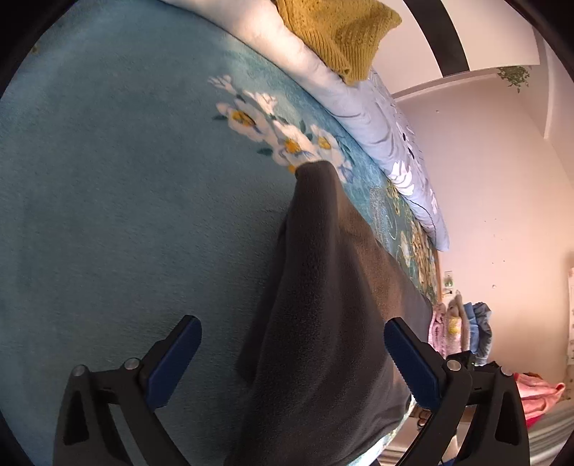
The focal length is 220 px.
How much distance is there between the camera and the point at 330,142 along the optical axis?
0.287 metres

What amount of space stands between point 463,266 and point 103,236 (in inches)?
90.55

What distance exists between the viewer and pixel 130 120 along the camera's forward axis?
99 mm

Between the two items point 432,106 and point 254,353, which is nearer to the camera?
point 254,353

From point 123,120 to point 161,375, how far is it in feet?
0.486

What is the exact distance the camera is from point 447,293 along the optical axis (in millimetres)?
1653

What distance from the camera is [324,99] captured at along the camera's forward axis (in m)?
0.272

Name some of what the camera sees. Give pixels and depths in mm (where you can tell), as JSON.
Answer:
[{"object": "floral blanket", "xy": [106, 214], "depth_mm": 87}, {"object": "dark grey fleece garment", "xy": [322, 304]}]

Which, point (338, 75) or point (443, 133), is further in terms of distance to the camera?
point (443, 133)

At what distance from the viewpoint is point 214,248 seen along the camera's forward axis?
135mm

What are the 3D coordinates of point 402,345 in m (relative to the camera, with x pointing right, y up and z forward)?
(0.053, -0.044, 0.086)

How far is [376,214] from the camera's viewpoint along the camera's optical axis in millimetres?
362

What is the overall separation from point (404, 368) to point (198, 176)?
0.536 feet

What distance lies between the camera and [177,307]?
110 mm

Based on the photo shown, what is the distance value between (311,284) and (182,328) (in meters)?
0.075

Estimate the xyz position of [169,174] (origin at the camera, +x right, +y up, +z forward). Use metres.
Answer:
(-0.075, 0.048, 0.119)

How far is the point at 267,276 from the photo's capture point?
162 millimetres

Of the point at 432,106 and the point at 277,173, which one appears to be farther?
the point at 432,106
